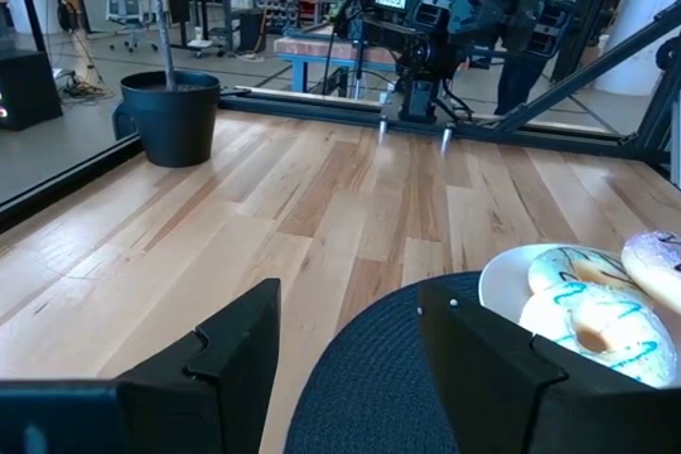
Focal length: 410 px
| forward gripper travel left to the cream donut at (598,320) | 0.129 metres |
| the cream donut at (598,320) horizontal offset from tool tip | right: 0.167 metres |
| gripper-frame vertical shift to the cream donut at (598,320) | down: 0.088 metres |
